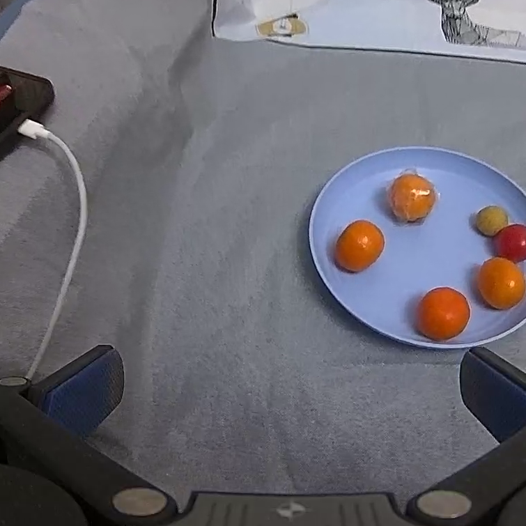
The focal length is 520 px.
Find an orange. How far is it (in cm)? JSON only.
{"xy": [443, 308], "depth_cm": 34.2}
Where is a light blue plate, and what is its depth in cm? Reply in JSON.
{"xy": [435, 252], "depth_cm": 40.2}
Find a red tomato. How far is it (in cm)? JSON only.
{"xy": [513, 242], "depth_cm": 38.3}
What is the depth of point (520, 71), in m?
0.563
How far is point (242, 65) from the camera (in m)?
0.572
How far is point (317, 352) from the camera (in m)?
0.355
